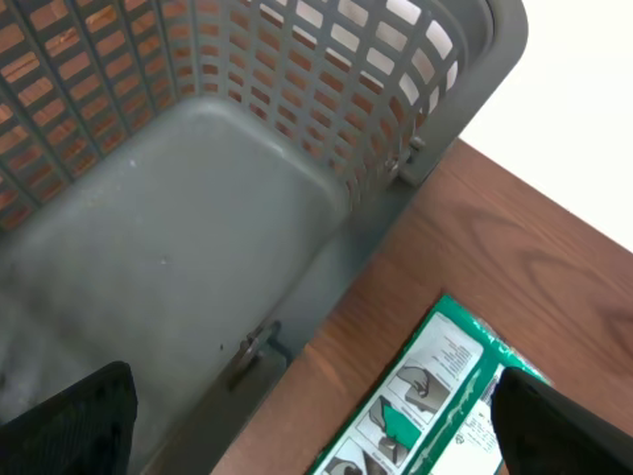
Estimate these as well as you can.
The horizontal and vertical correction to target the grey basket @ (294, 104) is 0.9 inches to the left and 0.1 inches up.
